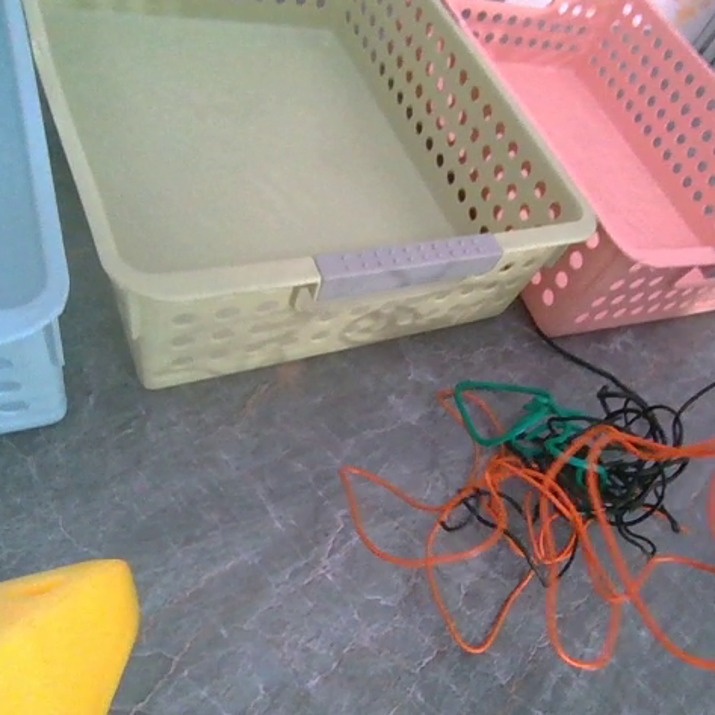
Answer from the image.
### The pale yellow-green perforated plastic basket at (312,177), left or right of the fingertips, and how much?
left 67 mm

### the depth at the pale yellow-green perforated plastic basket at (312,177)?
346 mm

